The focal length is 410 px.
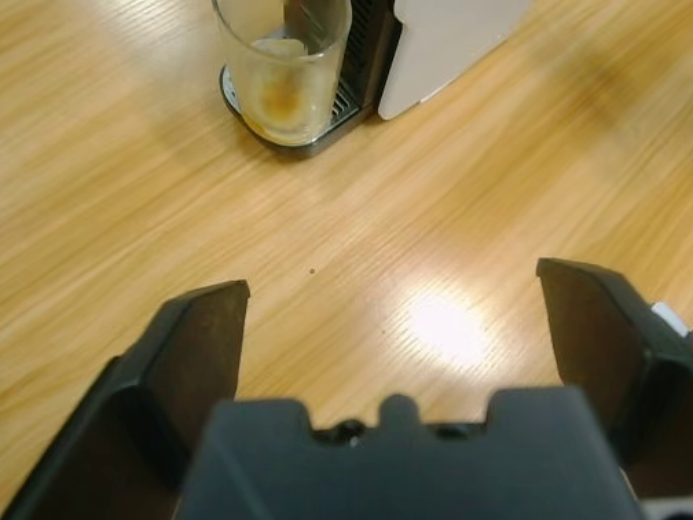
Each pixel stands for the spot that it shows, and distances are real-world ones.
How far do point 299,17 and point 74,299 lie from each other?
0.233 m

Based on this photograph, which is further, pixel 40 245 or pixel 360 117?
pixel 360 117

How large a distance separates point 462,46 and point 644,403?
1.079ft

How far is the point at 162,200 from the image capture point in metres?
0.305

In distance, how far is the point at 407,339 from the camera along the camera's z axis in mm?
300

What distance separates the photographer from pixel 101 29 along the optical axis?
1.107 feet

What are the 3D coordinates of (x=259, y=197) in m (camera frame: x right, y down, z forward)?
(-0.064, -0.045, 0.317)

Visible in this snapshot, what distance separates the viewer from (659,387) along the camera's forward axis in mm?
67

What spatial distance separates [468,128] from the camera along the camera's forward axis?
365 mm

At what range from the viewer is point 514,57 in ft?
1.305

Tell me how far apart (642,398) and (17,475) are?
0.318m

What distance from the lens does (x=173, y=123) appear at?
324 millimetres

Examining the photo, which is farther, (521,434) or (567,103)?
(567,103)

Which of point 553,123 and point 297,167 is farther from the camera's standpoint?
point 553,123

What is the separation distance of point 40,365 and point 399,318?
9.14 inches

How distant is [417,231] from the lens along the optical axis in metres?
0.327

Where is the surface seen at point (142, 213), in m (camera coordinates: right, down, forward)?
(-0.139, -0.030, 0.300)

